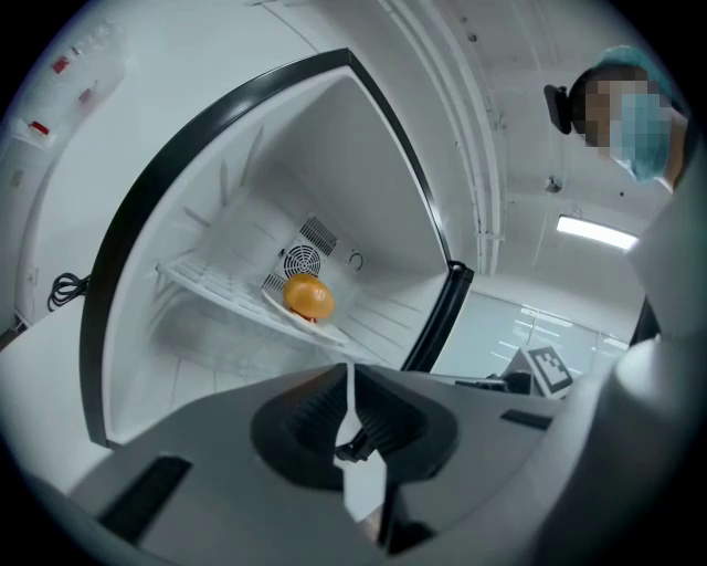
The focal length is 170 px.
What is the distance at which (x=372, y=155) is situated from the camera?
6.92 inches

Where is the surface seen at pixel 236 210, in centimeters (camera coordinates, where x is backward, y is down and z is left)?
(-23.1, -12.1, 19.3)

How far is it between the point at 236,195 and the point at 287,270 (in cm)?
16.0

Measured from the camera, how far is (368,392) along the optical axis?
0.294 ft

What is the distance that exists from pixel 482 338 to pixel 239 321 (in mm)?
2787

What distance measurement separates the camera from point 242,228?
0.245m

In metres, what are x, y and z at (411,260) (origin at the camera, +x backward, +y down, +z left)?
(-0.353, -0.050, -0.129)

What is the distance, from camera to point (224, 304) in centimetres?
11.8

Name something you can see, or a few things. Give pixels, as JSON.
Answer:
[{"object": "shelf", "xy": [210, 281]}]

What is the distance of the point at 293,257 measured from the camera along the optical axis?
311 mm

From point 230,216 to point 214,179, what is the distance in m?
0.166

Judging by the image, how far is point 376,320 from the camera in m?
0.367

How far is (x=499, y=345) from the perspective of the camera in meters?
1.806

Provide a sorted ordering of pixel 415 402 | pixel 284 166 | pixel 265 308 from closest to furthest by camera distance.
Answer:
pixel 415 402 < pixel 265 308 < pixel 284 166

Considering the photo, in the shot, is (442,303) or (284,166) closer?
(284,166)

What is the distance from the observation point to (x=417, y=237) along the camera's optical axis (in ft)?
0.919

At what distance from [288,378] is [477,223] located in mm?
2401

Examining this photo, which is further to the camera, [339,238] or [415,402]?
[339,238]
